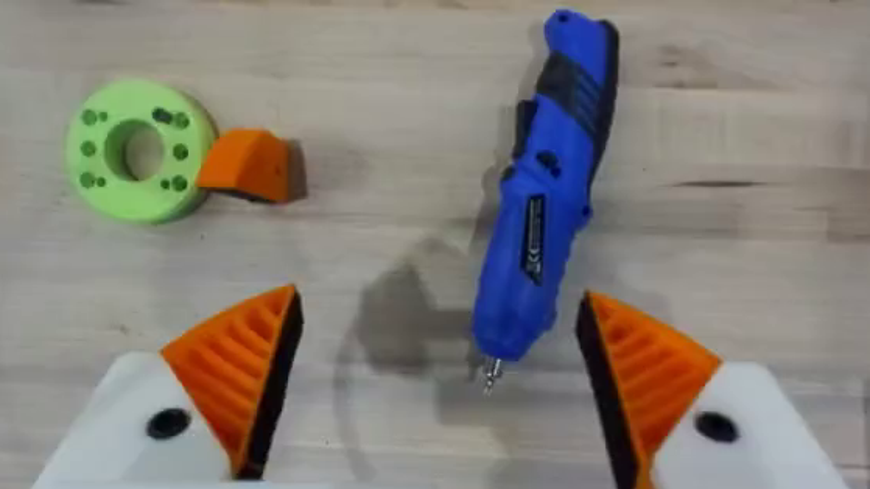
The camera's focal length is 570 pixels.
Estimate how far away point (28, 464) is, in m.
0.38
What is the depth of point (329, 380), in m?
0.37
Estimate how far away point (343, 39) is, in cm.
35.8
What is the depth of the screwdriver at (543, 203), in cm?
34.2
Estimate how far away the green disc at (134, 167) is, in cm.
34.8
